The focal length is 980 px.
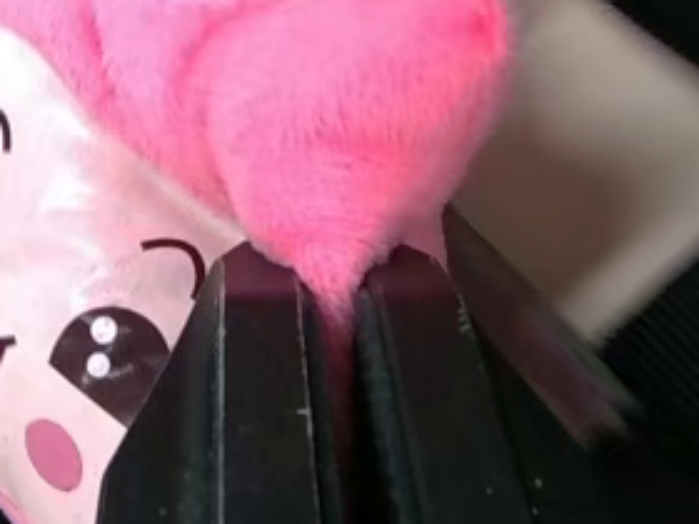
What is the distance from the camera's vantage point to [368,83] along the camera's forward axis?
0.083 meters

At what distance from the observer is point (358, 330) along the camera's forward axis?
3.01 inches

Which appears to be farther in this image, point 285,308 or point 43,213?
point 43,213

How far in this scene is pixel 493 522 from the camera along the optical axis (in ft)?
0.208

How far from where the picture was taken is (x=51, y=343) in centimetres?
10.7

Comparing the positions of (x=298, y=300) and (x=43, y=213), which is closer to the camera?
(x=298, y=300)

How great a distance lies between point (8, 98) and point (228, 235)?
37 mm

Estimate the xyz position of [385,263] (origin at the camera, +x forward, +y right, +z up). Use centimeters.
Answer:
(8.1, 0.3, 0.0)

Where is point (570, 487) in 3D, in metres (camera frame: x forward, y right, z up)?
(0.068, 0.014, -0.015)

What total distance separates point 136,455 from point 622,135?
81mm

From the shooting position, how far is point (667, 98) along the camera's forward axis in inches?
4.85

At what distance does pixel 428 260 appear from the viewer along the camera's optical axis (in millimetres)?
83

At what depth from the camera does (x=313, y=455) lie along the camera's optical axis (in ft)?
0.212

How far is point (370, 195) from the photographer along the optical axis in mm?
82

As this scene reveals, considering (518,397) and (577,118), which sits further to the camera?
(577,118)

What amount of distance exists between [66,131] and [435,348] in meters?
0.054

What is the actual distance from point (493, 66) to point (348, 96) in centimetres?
1.4

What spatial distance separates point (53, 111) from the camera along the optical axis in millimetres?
107

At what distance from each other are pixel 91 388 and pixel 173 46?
0.038 metres

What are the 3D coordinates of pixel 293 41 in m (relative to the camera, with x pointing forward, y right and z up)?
(0.087, -0.005, 0.020)
